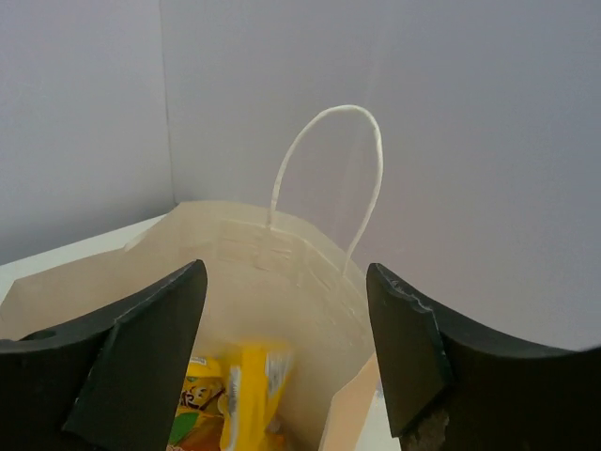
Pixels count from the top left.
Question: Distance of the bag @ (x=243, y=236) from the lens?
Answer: roughly 29.0 cm

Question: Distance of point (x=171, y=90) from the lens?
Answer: roughly 59.6 cm

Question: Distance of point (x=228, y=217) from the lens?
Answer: roughly 28.0 cm

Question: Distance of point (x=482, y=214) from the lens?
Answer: roughly 29.6 cm

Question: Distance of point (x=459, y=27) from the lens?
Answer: roughly 26.8 cm

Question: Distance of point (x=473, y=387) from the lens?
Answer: roughly 6.0 cm

